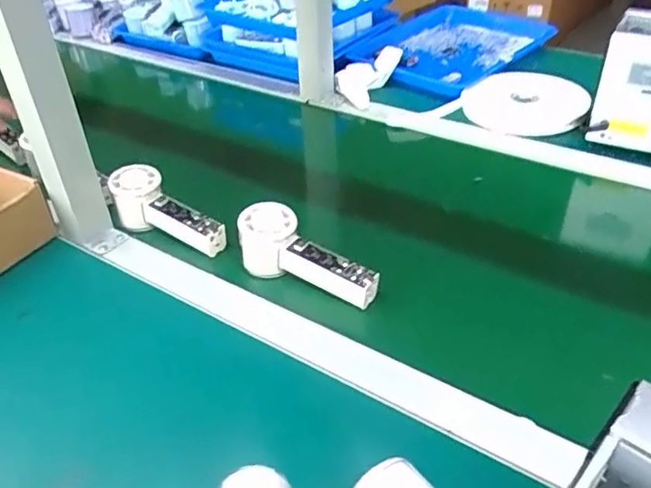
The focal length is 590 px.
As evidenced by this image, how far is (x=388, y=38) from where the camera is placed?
1.138 meters

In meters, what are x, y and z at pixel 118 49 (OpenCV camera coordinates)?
(-0.448, -0.422, 1.271)

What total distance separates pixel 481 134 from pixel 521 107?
0.346ft

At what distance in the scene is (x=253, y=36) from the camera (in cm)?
105.6

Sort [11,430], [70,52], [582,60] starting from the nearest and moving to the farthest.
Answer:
1. [11,430]
2. [582,60]
3. [70,52]

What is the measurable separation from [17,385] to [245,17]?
28.67 inches

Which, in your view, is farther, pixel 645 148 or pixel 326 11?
pixel 326 11

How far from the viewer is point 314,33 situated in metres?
0.879

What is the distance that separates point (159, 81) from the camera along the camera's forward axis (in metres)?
1.239

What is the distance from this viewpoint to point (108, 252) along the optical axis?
649mm

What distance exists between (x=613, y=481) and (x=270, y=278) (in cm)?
38.5

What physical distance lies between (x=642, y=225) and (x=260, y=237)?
0.565 metres

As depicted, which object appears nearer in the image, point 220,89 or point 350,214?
point 350,214

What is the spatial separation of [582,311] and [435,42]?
1.932 ft

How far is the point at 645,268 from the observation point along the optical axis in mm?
831

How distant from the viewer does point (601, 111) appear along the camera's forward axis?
76.6 centimetres

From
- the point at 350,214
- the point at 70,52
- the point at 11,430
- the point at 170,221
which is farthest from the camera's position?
the point at 70,52

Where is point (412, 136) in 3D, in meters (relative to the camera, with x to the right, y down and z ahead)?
(0.135, -0.167, 0.908)

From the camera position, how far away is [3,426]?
724 millimetres

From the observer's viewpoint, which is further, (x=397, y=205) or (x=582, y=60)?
(x=582, y=60)

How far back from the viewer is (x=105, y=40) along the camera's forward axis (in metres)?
1.260

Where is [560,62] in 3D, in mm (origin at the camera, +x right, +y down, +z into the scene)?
(434, -335, 1080)

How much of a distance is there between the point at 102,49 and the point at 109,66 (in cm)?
4.0
